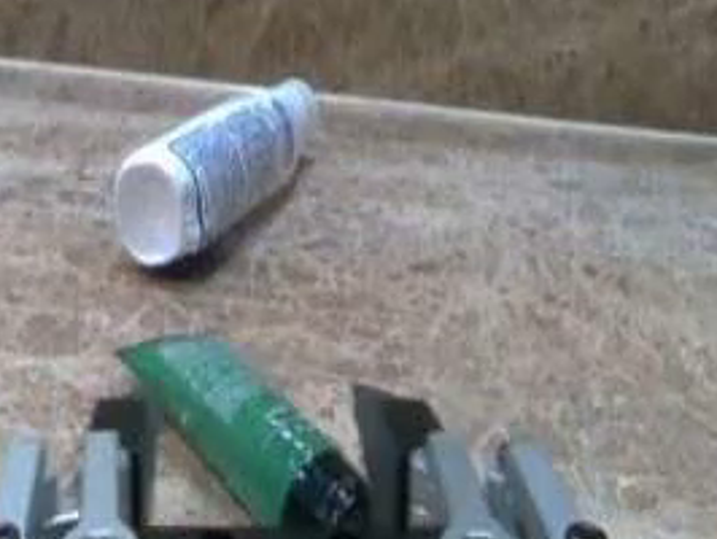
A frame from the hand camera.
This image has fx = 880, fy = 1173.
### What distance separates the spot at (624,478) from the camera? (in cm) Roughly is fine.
About 29 centimetres

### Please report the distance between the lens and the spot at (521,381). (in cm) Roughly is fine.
About 32 centimetres

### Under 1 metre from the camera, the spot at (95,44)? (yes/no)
Yes

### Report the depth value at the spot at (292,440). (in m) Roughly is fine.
About 0.23 metres

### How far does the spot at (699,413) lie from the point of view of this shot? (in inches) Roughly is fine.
About 13 inches

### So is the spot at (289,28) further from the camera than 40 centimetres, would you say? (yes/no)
Yes

